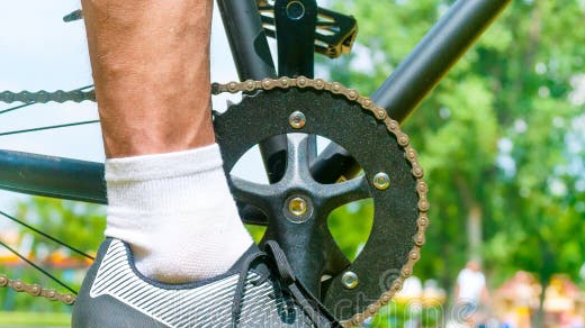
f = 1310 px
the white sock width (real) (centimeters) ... 9.6
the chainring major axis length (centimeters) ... 18.4
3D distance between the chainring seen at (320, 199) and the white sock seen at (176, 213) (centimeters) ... 11.7
